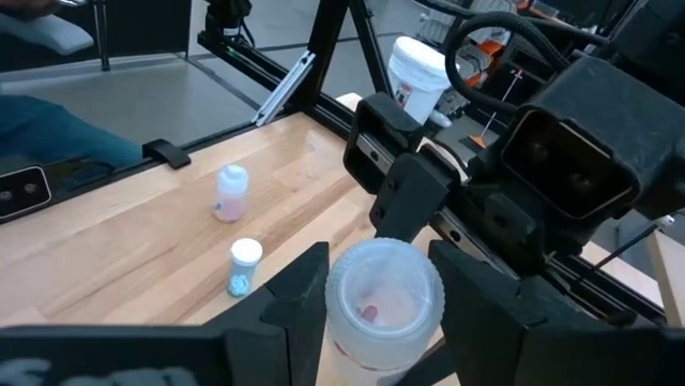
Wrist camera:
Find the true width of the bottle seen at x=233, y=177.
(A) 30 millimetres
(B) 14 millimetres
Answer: (A)
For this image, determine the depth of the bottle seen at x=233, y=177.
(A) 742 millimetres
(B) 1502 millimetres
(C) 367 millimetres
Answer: (C)
